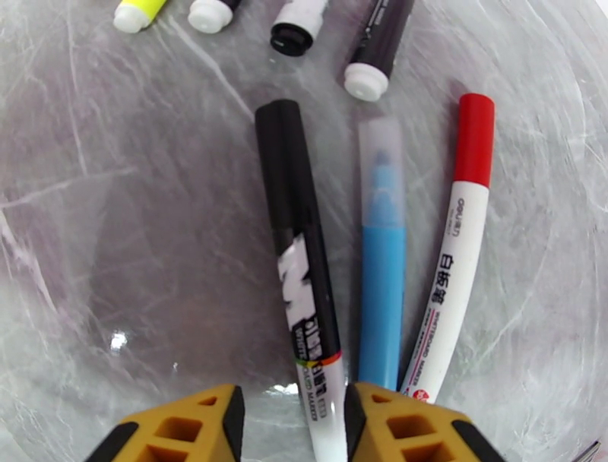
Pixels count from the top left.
Taking x as the pixel column, increasing rightward, which object would argmin over x return: the black cap at pixel (x=283, y=152) or the whiteboard marker at pixel (x=451, y=281)? The black cap.
Does nudging the whiteboard marker at pixel (x=451, y=281) toward the left edge of the picture mean closing in on the black marker at pixel (x=299, y=251) sideways? Yes.
If the image is turned a quarter turn counterclockwise, does the black cap at pixel (x=283, y=152) end up higher or lower than the blue pen at pixel (x=382, y=296)? Lower.
If y grows downward from the top of the photo, does the black cap at pixel (x=283, y=152) have a smaller y than the black marker at pixel (x=299, y=251)? Yes.
